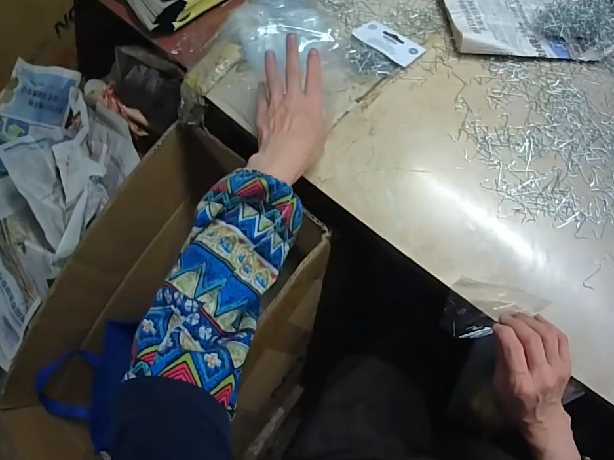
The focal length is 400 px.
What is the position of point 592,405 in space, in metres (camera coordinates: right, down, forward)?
(0.302, 0.204, 0.332)

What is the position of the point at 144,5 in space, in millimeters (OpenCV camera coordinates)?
(-327, -397, 620)

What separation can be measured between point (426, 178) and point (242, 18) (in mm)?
378

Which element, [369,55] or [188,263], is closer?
[188,263]

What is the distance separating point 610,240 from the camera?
372mm

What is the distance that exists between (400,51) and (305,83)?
0.158 meters

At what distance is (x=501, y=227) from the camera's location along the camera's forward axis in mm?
407

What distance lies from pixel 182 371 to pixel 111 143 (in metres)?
0.635

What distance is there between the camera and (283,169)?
0.400m

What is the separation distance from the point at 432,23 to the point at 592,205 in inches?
13.83

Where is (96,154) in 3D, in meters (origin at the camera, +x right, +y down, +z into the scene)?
(-0.456, -0.151, 0.763)

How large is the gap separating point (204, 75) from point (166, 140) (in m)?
0.116

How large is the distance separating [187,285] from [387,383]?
35.0 cm

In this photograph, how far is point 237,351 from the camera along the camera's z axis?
32.0 centimetres

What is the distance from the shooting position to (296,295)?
49.6 cm

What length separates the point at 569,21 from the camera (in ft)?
1.445

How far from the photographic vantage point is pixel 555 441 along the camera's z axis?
320 millimetres

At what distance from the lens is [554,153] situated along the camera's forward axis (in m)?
0.421

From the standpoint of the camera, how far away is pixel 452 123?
0.459 metres
